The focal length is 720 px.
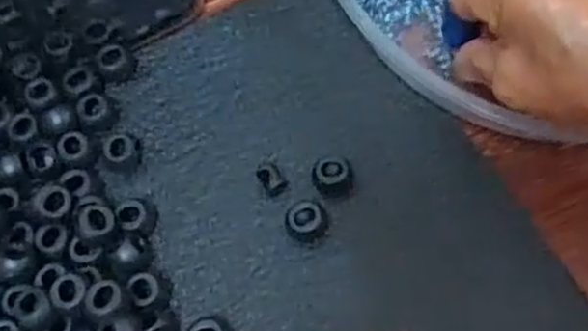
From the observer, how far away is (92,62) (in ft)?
1.17

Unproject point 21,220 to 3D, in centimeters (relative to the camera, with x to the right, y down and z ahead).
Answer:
(-11.8, 2.4, 31.9)

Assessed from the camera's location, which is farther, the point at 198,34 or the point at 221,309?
the point at 198,34

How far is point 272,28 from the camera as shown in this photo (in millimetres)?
361

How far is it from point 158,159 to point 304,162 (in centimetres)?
6.8

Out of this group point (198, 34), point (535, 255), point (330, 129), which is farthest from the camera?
point (198, 34)

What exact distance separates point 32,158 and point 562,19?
0.23 meters

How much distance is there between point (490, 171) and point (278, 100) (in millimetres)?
105

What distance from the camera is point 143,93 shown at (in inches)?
13.89

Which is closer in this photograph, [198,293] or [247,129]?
[198,293]

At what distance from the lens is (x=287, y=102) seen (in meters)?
0.34

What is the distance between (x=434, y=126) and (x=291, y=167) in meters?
0.07

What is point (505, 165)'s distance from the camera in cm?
31.8

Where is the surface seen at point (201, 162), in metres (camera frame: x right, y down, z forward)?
(-0.043, -0.001, 0.334)

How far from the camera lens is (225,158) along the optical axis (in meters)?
0.33

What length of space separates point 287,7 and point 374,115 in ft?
0.25

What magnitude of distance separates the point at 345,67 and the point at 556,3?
118 millimetres

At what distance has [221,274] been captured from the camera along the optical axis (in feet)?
1.02

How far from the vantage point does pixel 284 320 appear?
0.30 meters

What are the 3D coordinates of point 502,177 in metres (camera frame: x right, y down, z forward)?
(0.093, 0.005, 0.315)

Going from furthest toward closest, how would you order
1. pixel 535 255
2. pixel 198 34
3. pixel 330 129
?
pixel 198 34 → pixel 330 129 → pixel 535 255

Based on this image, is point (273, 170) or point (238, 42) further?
point (238, 42)

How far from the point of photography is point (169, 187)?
0.33 meters
